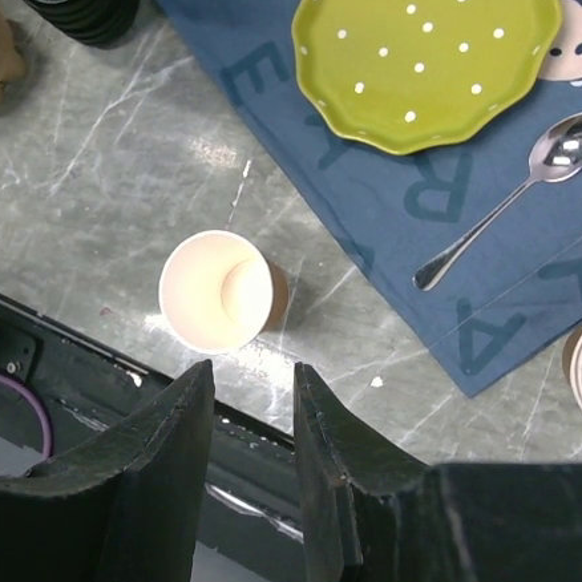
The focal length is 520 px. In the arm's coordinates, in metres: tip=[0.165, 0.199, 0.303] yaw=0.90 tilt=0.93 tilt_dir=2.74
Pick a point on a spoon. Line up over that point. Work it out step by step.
Spoon: pixel (565, 149)
Going straight down, the gripper lands at: (387, 338)
Offset right in the image ≈ 0.128 m
Offset up in the image ≈ 0.137 m
Image right, in the arm's axes = (cos(yaw), sin(yaw)) = (cos(0.90), sin(0.90)) = (0.622, 0.783)
Image up, in the arm's axes = (-sin(yaw), cos(yaw)) = (-0.783, 0.622)
Move = offset right × image right + offset up × image up = 0.128 × (0.622, 0.783) + 0.137 × (-0.783, 0.622) = (-0.028, 0.185) m
Target = tip + move = (0.165, 0.199) + (-0.028, 0.185) = (0.137, 0.384) m
Length of the move = √((-0.028)² + 0.185²) = 0.187 m
Already lined up (within 0.02 m)? 0.187 ≥ 0.02, so no
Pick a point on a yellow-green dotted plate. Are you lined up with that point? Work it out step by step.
Yellow-green dotted plate: pixel (405, 75)
Going straight down, the gripper lands at: (387, 338)
Offset right in the image ≈ 0.017 m
Offset up in the image ≈ 0.209 m
Image right, in the arm's axes = (cos(yaw), sin(yaw)) = (cos(0.90), sin(0.90)) = (0.622, 0.783)
Image up, in the arm's axes = (-sin(yaw), cos(yaw)) = (-0.783, 0.622)
Move = offset right × image right + offset up × image up = 0.017 × (0.622, 0.783) + 0.209 × (-0.783, 0.622) = (-0.153, 0.143) m
Target = tip + move = (0.165, 0.199) + (-0.153, 0.143) = (0.012, 0.342) m
Length of the move = √((-0.153)² + 0.143²) = 0.209 m
Lined up (within 0.02 m)? 0.209 ≥ 0.02, so no
